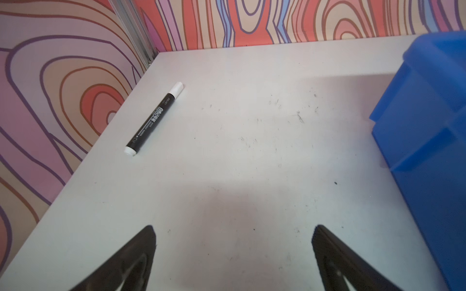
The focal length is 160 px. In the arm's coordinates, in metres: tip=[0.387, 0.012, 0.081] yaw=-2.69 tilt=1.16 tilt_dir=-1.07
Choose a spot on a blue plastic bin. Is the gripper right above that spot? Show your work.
Blue plastic bin: at (418, 115)
Where the gripper would land: (241, 255)
Error right in the picture ≈ 0.147 m
Error up in the picture ≈ 0.074 m
Picture right, in the arm's axes = (cos(yaw), sin(yaw)) = (cos(-2.69), sin(-2.69)) = (-0.900, -0.436)
Picture up, in the arm's axes = (-sin(yaw), cos(yaw)) = (0.436, -0.900)
Move = error right × picture right + error up × picture up = 0.147 × (-0.900, -0.436) + 0.074 × (0.436, -0.900) = (-0.100, -0.131) m
Target = tip + move = (0.387, 0.012) + (-0.100, -0.131) = (0.287, -0.119) m
Distance to move = √((-0.100)² + (-0.131)²) = 0.165 m
Lined up (within 0.02 m)? 0.165 ≥ 0.02, so no
